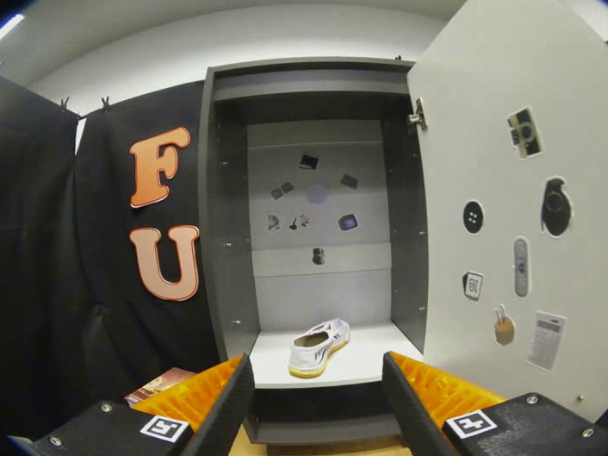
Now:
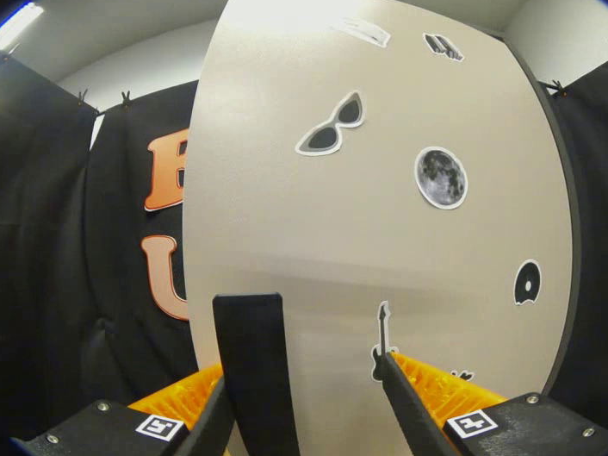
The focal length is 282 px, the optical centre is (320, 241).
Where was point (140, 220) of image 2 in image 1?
[128, 215]
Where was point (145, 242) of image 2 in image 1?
[132, 235]
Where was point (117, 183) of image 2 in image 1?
[100, 176]
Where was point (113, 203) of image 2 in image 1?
[97, 197]
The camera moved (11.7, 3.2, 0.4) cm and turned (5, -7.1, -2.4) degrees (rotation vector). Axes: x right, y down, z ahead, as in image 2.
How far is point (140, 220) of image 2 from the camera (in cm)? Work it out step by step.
In image 1: (128, 215)
Lens distortion: too large to triangulate
Estimated depth ~ 91.1 cm
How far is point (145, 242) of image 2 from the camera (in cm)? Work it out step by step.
In image 1: (132, 235)
Lens distortion: too large to triangulate
Estimated depth ~ 90.6 cm
